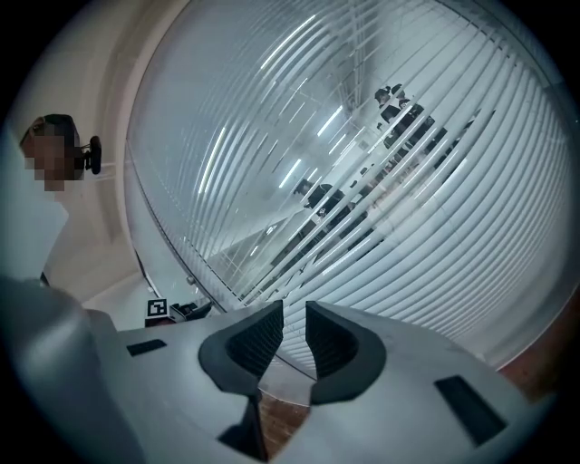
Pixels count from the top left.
Question: At what distance from the camera does the point at column 175, row 210 appear, in centimeters? Number only.
Answer: 36.4

Question: Estimate depth: the point at column 239, row 161. (Unit: centimeters) Number only.
Answer: 23.2

Question: Which is more close to camera, the point at column 355, row 243 or the point at column 315, row 262?
Answer: point at column 355, row 243

Question: How far is the point at column 339, row 127 to the point at column 315, row 262, in centimeters? Number only.
Answer: 21.4

Question: So which is further, the point at column 207, row 116 or the point at column 339, row 127?
Answer: point at column 207, row 116

